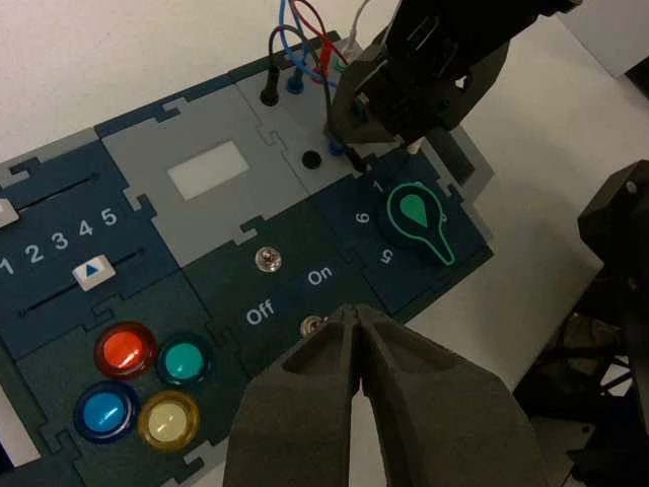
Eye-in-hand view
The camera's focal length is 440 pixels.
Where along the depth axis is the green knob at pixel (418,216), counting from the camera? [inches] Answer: That's 11.7 inches.
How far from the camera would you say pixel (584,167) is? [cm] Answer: 47.8 centimeters.
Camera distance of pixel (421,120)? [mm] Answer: It's 188 millimeters away.
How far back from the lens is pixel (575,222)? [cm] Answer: 45.1 centimeters or so.
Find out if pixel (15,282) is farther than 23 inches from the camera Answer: Nope.
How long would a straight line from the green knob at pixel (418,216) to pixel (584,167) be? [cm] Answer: That's roughly 29.4 centimeters.
